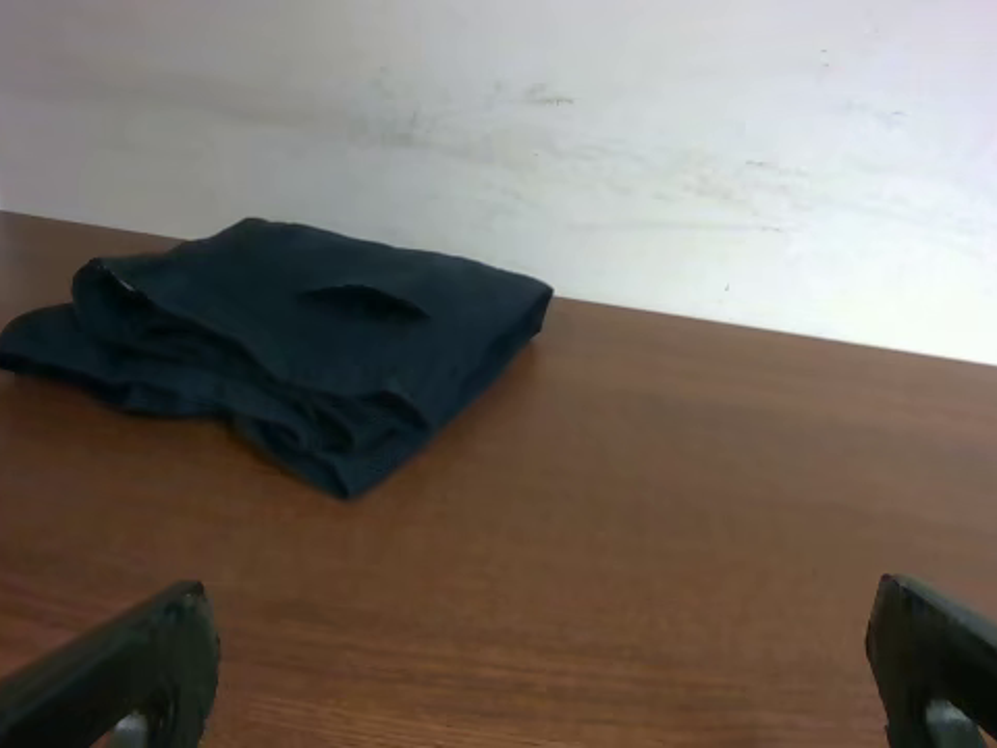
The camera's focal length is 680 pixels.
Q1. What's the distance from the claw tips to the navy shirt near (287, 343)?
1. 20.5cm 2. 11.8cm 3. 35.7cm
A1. 3.

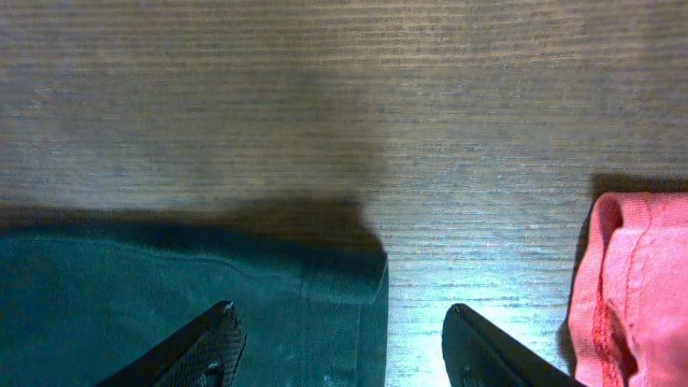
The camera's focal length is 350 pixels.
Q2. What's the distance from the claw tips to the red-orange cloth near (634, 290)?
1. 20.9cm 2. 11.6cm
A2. 2.

